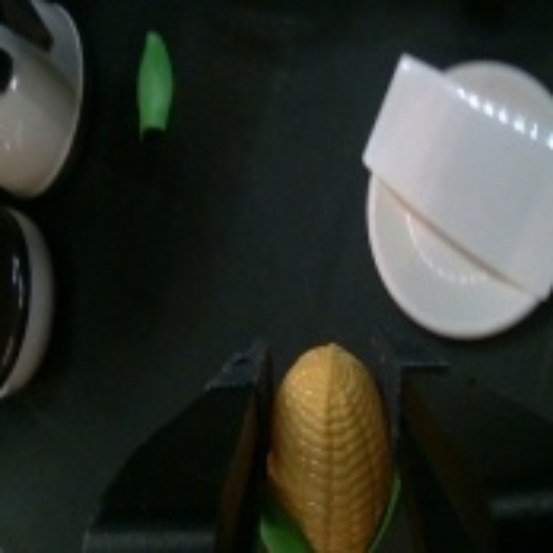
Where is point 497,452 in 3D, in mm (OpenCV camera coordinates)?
(36, 22, 79)

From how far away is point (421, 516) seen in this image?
0.358 ft

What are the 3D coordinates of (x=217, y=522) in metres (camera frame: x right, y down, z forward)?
(-0.008, 0.027, 0.071)

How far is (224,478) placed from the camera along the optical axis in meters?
0.079

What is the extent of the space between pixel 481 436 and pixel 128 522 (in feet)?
0.192

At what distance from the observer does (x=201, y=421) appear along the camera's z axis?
0.097 metres

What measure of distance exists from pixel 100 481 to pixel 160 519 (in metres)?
0.317

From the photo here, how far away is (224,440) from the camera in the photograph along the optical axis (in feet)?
0.296

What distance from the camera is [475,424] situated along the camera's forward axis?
89 mm

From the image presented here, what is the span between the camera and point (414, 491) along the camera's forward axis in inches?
4.43

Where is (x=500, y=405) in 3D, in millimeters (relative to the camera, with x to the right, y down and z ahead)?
(43, 19, 94)

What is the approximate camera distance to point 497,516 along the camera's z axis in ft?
0.228

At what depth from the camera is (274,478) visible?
117 mm

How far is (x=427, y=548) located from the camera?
0.345ft

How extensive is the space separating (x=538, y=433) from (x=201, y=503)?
0.057 m
